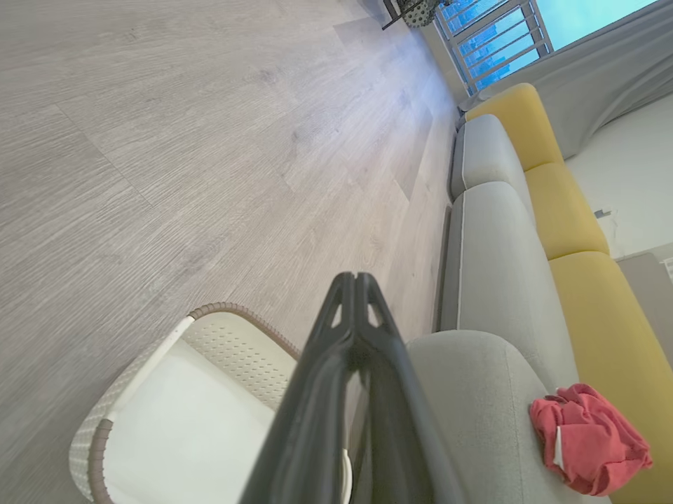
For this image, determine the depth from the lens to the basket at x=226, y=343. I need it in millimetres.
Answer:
466 millimetres
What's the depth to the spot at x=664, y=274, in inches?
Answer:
65.4 inches
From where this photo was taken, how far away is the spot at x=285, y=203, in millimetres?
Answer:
803 millimetres
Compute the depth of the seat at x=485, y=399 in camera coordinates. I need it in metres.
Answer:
0.582 metres
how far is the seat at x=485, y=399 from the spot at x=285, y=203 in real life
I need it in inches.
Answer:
22.6 inches
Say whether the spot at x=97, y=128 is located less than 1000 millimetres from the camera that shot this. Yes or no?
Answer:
yes
